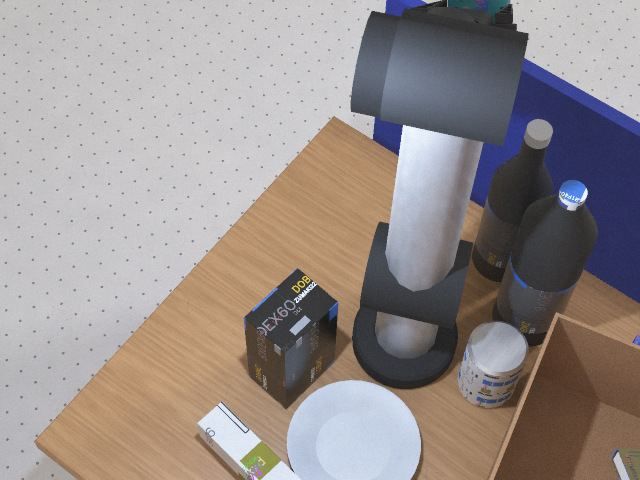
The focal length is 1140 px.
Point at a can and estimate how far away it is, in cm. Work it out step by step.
Position in the image: (492, 364)
Edges: (464, 355), (520, 373)
Size in the image = sqrt((520 - 464)**2 + (373 - 355)**2) = 59 px
Real size ~ 7.0 cm
Distance = focal length * real size / size in the image = 1140 * 7.0 / 59 = 135.3 cm
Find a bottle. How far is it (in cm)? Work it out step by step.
Position in the image: (546, 261)
Edges: (513, 245), (580, 276)
Size in the image = sqrt((580 - 513)**2 + (276 - 245)**2) = 74 px
Real size ~ 8.7 cm
Distance = focal length * real size / size in the image = 1140 * 8.7 / 74 = 134.0 cm
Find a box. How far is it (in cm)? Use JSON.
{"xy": [291, 337], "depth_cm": 131.1}
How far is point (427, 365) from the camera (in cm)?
144.7
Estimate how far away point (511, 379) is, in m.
1.382
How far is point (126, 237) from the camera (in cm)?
239.5
